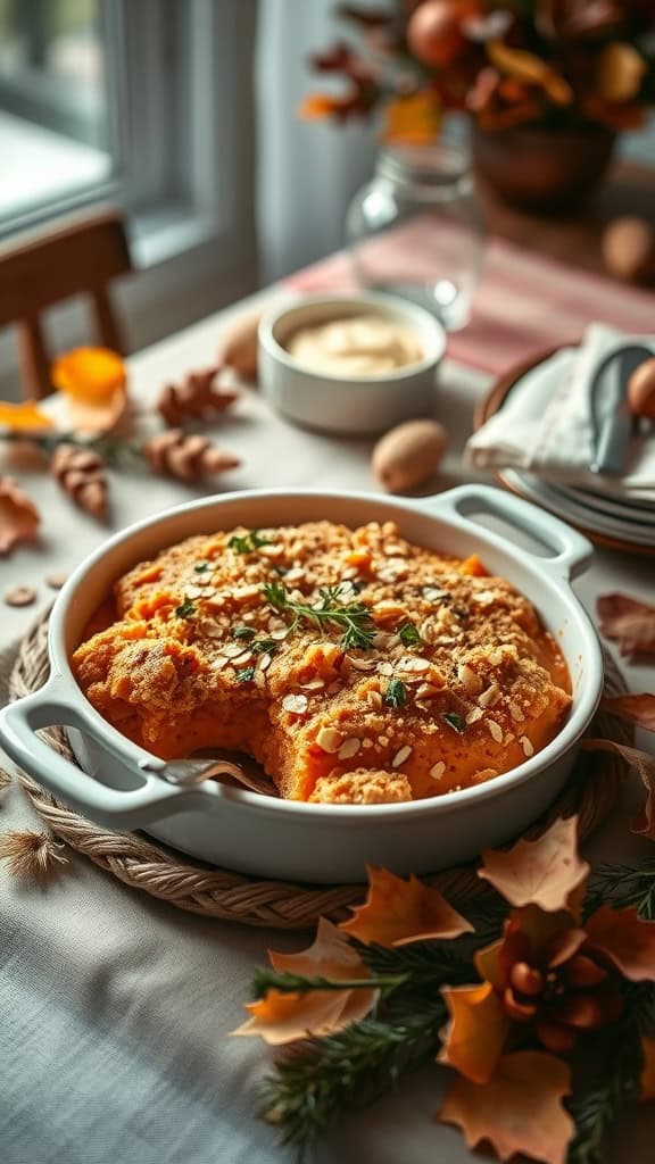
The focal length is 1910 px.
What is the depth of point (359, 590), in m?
1.01
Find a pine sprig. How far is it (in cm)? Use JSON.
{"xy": [346, 1071], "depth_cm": 85.3}
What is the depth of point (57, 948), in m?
0.92
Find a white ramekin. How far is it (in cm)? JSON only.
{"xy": [348, 391], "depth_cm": 125.7}
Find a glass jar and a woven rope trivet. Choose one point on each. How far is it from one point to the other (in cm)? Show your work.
Glass jar: pixel (421, 230), depth ≈ 147.6 cm
Woven rope trivet: pixel (280, 894), depth ≈ 91.9 cm
Difference in the image plane ≈ 43.4 cm
Depth difference = 147.6 − 91.9 = 55.7 cm
Distance = √(difference in the image plane² + depth difference²) = √(43.4² + 55.7²) = 70.6 cm
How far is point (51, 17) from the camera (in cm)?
186.4
